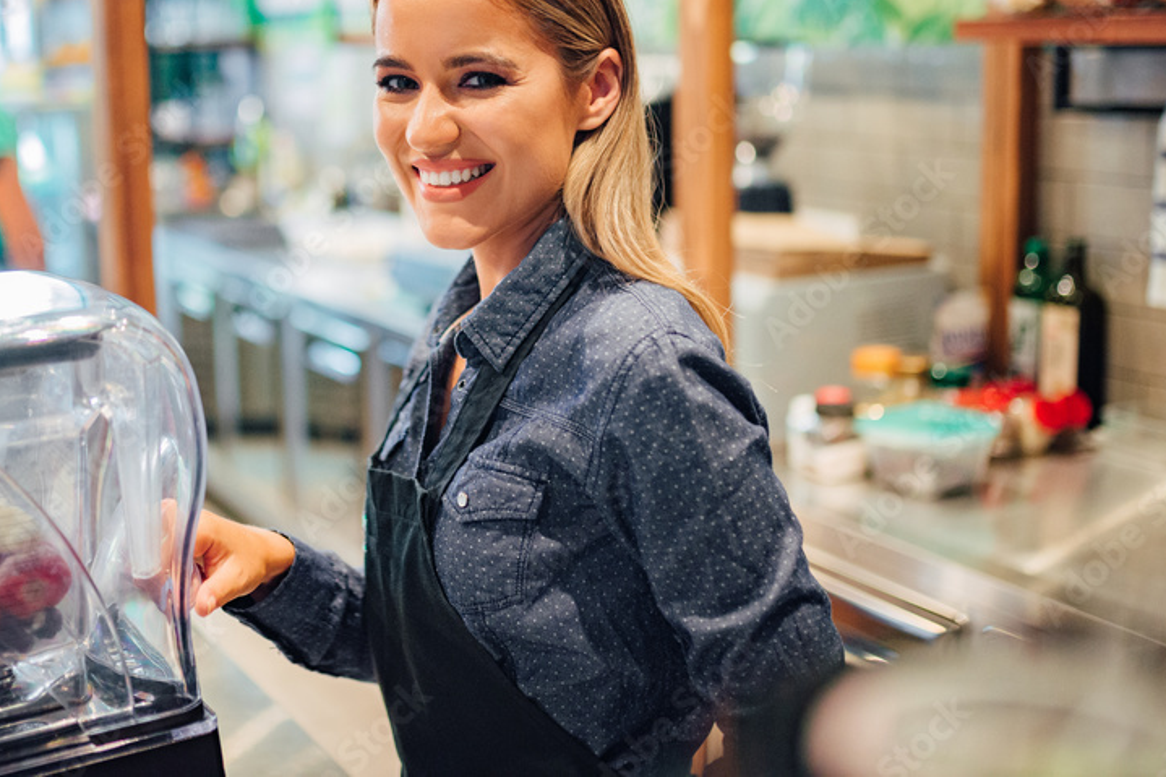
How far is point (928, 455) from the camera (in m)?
2.408
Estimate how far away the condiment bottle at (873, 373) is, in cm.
276.8
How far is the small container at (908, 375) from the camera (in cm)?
274.8
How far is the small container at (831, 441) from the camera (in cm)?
256.8
